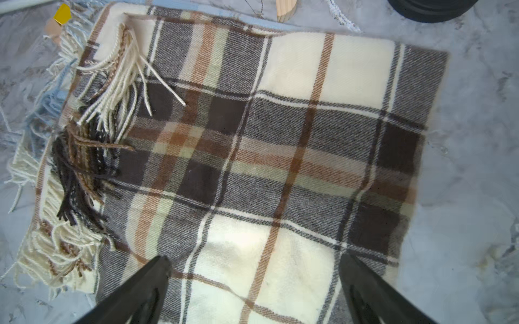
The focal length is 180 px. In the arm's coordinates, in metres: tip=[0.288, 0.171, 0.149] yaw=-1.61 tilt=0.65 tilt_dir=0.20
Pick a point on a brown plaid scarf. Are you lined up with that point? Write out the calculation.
Brown plaid scarf: at (265, 178)
Where the gripper would land if it went straight down: (273, 227)
Error right in the picture ≈ -0.007 m
Error up in the picture ≈ 0.050 m
Picture right, in the arm's axes = (cos(yaw), sin(yaw)) = (cos(-1.61), sin(-1.61)) = (-0.039, -0.999)
Picture up, in the arm's axes = (-sin(yaw), cos(yaw)) = (0.999, -0.039)
Move = error right * picture right + error up * picture up = -0.007 * (-0.039, -0.999) + 0.050 * (0.999, -0.039) = (0.050, 0.005) m
New position = tip + move = (0.288, 0.171) + (0.050, 0.005) = (0.338, 0.176) m
Distance to move = sqrt(0.050^2 + 0.005^2) = 0.050 m
Lined up (within 0.02 m)? 0.050 >= 0.02, so no
